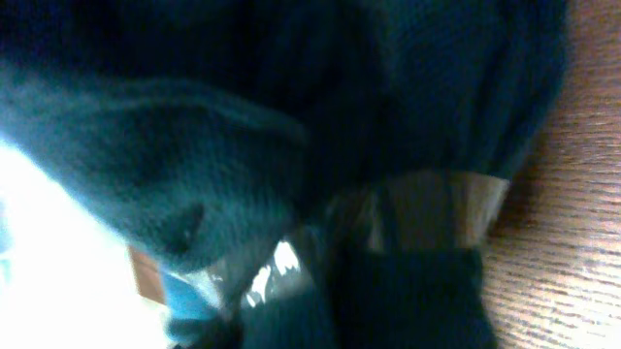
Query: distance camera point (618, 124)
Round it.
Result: 3 inches
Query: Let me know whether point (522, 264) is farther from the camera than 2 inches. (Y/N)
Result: Y
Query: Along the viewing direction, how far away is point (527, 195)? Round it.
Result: 3 inches
